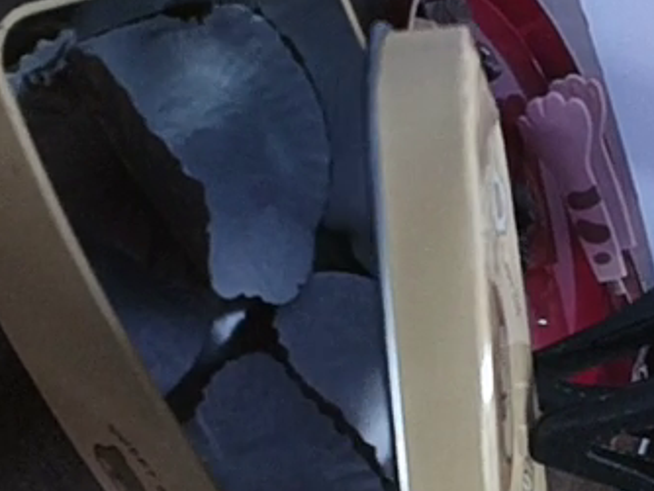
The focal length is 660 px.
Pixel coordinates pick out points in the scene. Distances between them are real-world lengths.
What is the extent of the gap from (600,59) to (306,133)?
578 millimetres

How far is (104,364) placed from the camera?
4.73 inches

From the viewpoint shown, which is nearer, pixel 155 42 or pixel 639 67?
pixel 155 42

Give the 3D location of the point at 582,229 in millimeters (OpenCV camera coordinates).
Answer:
(157, -10, 384)

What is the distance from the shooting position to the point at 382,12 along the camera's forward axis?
0.982ft

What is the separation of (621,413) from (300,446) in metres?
0.092

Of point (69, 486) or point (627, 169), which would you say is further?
point (627, 169)

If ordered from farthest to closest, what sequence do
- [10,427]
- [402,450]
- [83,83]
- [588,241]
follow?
[588,241] > [83,83] > [10,427] > [402,450]

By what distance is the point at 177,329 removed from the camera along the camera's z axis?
17.1 cm

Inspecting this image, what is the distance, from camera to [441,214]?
75mm

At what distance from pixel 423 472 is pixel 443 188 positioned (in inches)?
1.37

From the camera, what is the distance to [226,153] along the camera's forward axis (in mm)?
188

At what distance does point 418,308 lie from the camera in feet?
0.249

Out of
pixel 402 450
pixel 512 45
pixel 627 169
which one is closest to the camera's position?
pixel 402 450

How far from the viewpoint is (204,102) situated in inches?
7.19

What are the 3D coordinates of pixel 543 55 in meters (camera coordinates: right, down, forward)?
(0.151, -0.137, 0.439)

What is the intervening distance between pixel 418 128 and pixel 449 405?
0.033m

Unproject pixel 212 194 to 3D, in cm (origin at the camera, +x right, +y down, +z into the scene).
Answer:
(-3.2, -1.4, 18.4)

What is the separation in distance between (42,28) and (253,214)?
0.088 m

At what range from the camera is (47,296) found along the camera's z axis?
0.121 meters

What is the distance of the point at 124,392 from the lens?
121 millimetres

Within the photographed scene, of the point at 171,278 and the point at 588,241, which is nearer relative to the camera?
the point at 171,278

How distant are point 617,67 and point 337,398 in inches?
23.87
